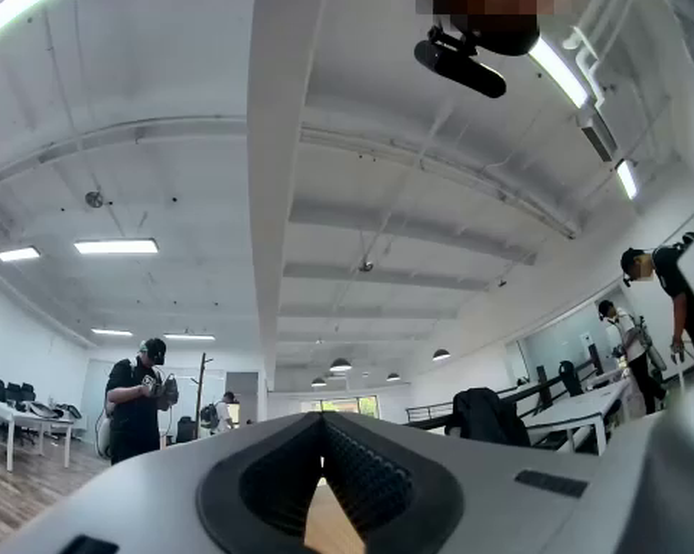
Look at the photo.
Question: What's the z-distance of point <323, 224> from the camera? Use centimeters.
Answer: around 287 cm

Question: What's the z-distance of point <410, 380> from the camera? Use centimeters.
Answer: around 609 cm

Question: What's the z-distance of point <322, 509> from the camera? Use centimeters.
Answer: around 52 cm

